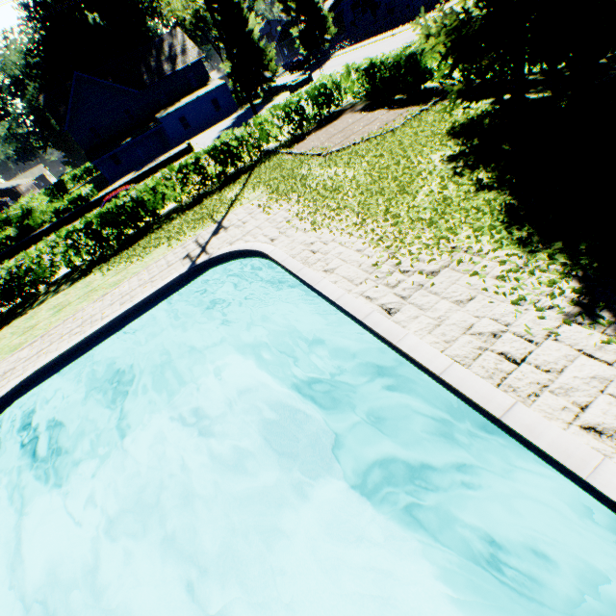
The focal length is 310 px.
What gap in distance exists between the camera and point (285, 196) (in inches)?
440

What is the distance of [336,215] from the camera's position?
8688 mm

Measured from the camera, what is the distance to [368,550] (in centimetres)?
523

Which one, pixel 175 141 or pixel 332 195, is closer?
pixel 332 195

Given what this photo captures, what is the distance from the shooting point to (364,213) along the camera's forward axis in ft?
26.6

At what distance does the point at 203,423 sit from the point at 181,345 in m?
3.26

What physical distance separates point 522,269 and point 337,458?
5.03 m

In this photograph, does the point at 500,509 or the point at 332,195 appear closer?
the point at 500,509

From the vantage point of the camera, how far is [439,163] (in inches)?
338

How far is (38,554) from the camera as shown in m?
8.02

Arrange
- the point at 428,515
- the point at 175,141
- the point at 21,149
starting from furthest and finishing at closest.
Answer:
the point at 21,149 → the point at 175,141 → the point at 428,515

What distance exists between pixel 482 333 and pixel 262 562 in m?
5.69

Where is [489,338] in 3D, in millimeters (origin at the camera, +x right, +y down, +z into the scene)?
(2524, 422, 4285)

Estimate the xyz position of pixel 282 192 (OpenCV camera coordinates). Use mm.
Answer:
(-975, -4397, 11773)

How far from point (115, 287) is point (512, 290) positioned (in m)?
12.4

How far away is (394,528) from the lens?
17.4 feet

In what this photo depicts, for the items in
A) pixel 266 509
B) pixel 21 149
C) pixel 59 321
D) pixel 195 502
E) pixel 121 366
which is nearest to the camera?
pixel 266 509

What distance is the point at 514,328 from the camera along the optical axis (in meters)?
4.24

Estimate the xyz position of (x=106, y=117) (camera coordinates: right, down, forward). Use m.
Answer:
(-26.41, -24.90, 40.34)

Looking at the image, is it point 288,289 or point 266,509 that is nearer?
point 266,509

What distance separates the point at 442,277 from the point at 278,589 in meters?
6.14

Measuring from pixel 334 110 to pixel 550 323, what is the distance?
62.2 feet

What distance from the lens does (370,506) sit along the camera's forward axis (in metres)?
5.69
